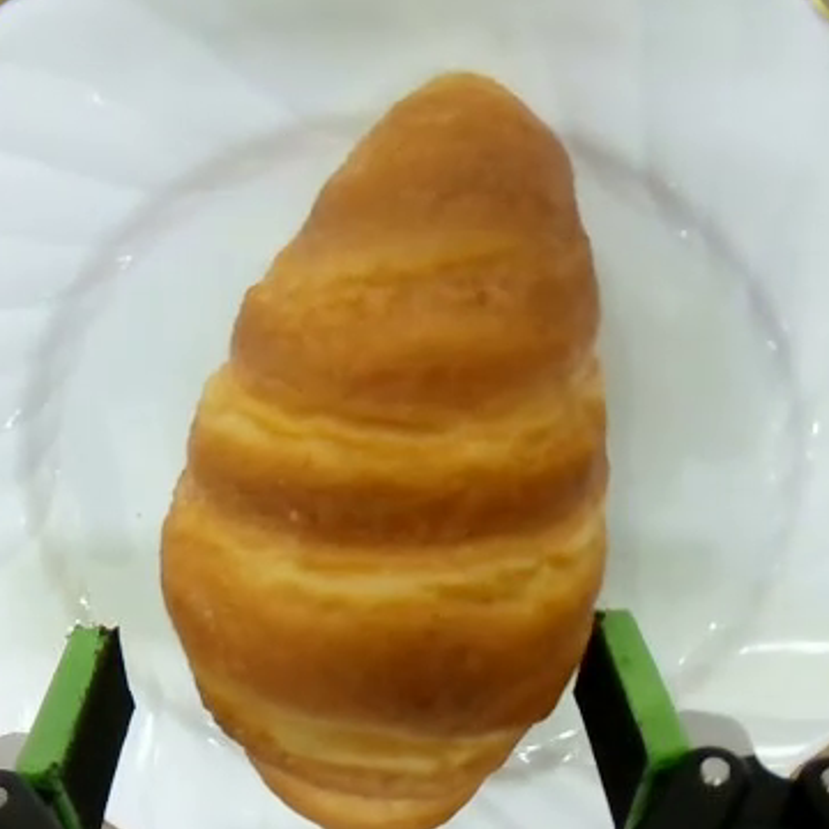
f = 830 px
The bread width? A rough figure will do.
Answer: That'd be about 6 centimeters.
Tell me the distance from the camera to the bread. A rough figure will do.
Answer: Looks like 10 centimeters.
